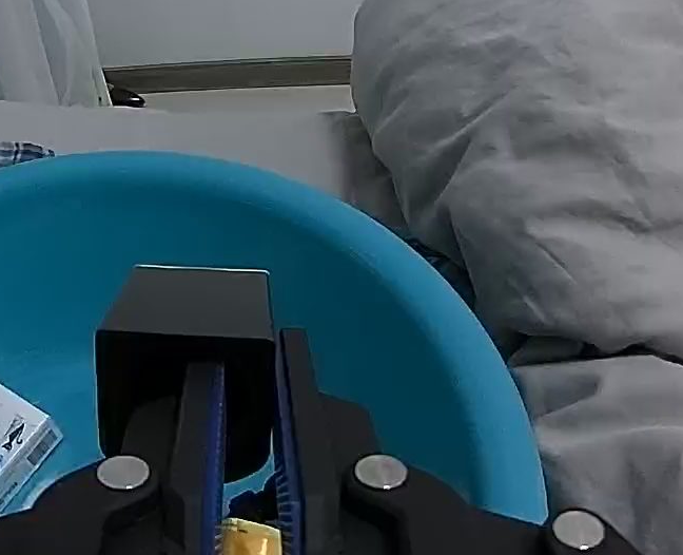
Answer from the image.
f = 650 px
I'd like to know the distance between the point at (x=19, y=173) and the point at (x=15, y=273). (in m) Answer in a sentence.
Measured point to point, the point at (x=19, y=173) and the point at (x=15, y=273) are 0.052 meters apart.
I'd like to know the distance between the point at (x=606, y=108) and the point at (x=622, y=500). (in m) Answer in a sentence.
Measured point to point, the point at (x=606, y=108) and the point at (x=622, y=500) are 0.156 meters apart.
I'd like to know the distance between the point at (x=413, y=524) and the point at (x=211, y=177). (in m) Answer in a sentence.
Measured point to point, the point at (x=413, y=524) and the point at (x=211, y=177) are 0.239 meters apart.
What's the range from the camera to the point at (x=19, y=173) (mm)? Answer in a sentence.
From the viewpoint of this photo, the point at (x=19, y=173) is 292 millimeters away.
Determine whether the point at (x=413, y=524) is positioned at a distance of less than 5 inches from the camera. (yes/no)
yes
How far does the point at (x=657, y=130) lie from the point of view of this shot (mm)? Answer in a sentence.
The z-distance from the camera to the point at (x=657, y=130) is 246 millimeters.
